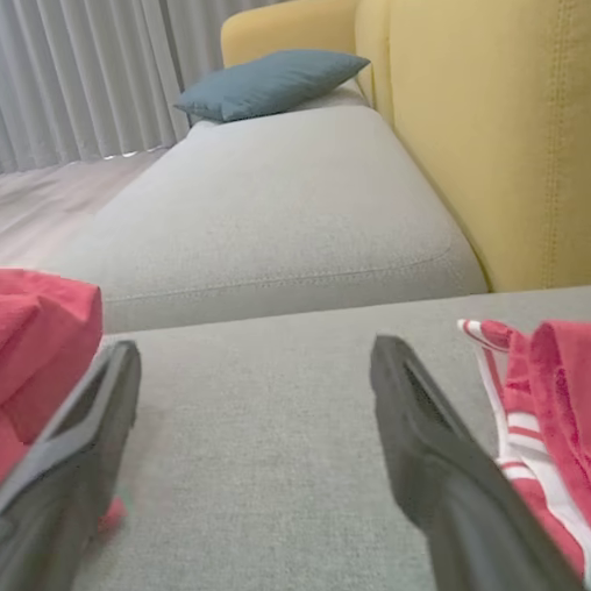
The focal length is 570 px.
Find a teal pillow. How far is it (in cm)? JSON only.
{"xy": [264, 86], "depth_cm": 160.8}
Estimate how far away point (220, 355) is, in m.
0.38
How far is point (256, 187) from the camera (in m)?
0.80
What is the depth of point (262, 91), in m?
1.60
